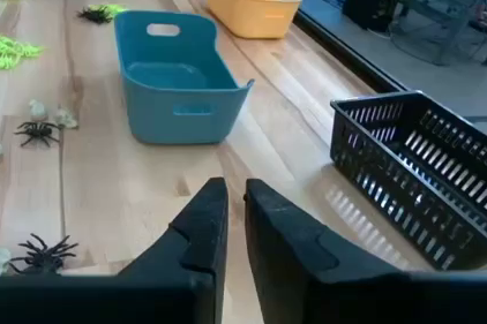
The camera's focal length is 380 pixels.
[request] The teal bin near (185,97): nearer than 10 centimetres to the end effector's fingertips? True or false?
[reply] False
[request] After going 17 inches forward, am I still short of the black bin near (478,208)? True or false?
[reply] False
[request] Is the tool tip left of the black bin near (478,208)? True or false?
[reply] True
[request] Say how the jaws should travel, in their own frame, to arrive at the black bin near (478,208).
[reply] Right by 0.236 metres, then down by 0.125 metres, then forward by 0.198 metres
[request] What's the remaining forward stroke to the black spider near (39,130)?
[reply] 0.229 metres
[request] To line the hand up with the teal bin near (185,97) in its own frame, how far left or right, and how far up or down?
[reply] Left by 0.029 metres, then down by 0.022 metres
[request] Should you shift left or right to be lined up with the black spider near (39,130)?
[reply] Left
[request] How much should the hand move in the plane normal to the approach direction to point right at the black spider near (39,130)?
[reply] Left by 0.166 metres, then down by 0.062 metres
